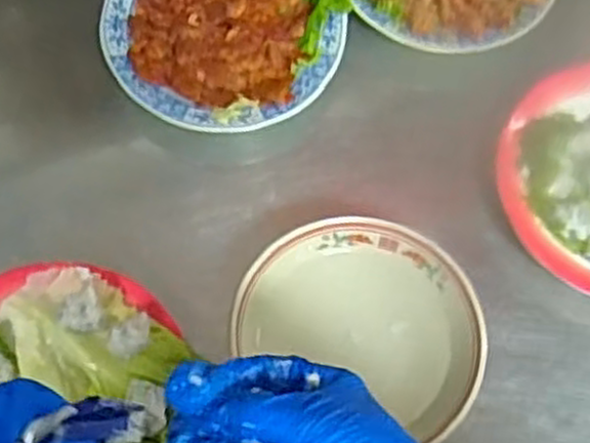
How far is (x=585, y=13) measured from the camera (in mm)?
693

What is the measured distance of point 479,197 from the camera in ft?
1.90

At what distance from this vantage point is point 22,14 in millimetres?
643

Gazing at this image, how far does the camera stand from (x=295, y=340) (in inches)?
19.96

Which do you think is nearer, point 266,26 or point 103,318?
point 103,318

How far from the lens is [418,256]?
1.673ft

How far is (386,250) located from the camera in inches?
20.18

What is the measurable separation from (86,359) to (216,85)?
20.2 centimetres

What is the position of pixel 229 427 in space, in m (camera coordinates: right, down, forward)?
(-0.027, 0.086, 0.341)

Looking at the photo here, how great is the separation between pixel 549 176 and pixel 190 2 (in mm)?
276

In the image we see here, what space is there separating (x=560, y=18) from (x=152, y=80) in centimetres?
36.7

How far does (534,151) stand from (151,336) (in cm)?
28.1

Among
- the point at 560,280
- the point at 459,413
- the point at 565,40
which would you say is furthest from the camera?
the point at 565,40

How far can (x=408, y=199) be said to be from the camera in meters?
0.57

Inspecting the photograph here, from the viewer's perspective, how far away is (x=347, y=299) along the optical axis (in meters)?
0.51

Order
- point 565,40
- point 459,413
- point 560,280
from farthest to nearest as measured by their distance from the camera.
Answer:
point 565,40
point 560,280
point 459,413

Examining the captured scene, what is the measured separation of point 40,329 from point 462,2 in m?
0.37

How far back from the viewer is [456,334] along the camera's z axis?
0.49 m

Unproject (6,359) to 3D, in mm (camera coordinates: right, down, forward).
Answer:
(-175, 84, 490)

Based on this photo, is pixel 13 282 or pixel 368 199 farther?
pixel 368 199

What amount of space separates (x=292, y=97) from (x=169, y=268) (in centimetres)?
14.2

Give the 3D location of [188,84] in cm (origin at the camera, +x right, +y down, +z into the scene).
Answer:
(-7.2, -9.3, 55.6)

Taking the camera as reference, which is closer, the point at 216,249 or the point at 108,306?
the point at 108,306
